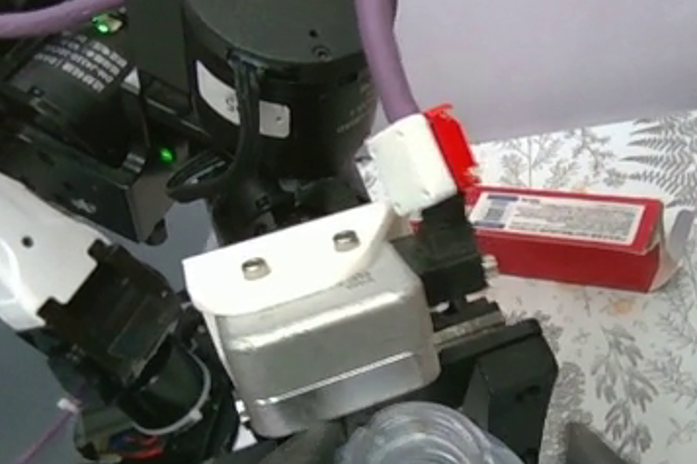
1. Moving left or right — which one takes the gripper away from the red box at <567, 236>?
left
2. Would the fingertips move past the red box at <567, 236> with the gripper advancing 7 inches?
No
